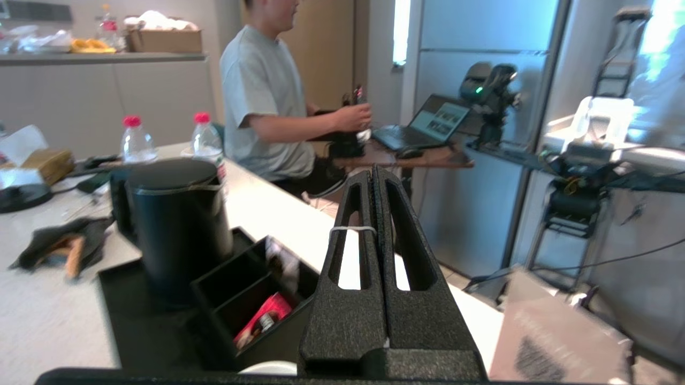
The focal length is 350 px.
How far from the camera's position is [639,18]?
1.02 meters

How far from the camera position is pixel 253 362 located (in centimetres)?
33.7

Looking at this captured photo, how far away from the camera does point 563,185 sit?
41.23 inches

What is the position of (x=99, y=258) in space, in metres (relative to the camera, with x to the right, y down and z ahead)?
(-0.431, 0.116, 0.603)

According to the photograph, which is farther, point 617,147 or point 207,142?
point 617,147

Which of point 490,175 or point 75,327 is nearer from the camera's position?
point 75,327

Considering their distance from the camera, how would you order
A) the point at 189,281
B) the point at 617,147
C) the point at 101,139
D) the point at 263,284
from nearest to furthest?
1. the point at 263,284
2. the point at 189,281
3. the point at 617,147
4. the point at 101,139

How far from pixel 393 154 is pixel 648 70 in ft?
3.62

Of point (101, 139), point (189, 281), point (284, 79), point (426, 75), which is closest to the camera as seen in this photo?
point (189, 281)

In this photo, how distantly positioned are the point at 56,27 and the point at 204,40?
74.8 cm

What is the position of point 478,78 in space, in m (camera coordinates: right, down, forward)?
(0.402, -0.339, 1.021)

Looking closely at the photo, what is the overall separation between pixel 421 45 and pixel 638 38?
0.84 metres

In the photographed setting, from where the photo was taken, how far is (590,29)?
4.312 ft

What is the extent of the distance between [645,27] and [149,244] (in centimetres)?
141.6

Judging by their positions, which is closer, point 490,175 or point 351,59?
point 490,175

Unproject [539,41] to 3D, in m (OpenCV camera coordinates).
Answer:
(0.719, -0.553, 1.248)

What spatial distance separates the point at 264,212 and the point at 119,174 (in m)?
0.32

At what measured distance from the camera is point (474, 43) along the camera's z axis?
1441 mm

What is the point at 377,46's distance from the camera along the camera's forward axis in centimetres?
305.6

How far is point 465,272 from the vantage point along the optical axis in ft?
5.49

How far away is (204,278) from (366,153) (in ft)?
3.03

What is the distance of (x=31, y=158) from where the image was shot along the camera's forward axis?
0.89 meters

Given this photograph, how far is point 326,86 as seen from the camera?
2.76 metres
